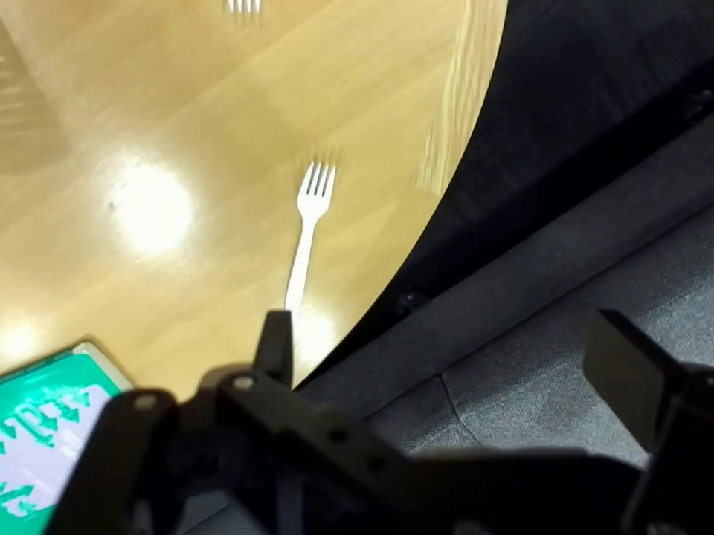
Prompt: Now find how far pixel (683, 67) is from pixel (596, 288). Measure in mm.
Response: Best guess: 477 mm.

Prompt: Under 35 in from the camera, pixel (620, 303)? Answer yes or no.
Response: Yes

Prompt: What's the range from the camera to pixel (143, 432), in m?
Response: Estimated at 0.10 m.

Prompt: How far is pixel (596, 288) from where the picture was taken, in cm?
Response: Pixel (596, 288) sits about 74 cm away.

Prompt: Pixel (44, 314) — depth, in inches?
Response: Roughly 18 in.

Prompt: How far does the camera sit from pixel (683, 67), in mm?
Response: The camera is 947 mm from pixel (683, 67).

